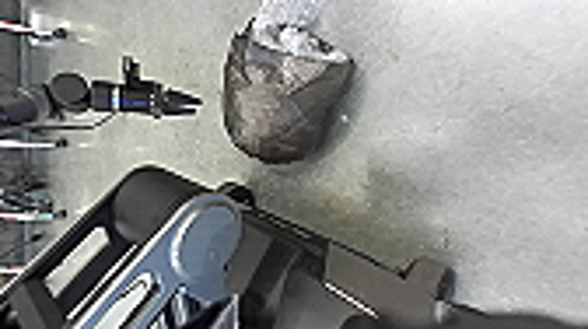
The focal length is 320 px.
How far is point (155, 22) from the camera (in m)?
1.291
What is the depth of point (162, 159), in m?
1.328
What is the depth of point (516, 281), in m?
0.578
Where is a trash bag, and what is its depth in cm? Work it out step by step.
Position in the image: (285, 68)
Edges: (225, 82), (344, 82)
Size in the image = 344 - 225 = 119 px
Real size ≈ 25.9 cm
Depth = focal length × real size / size in the image = 320 × 25.9 / 119 = 69.6 cm
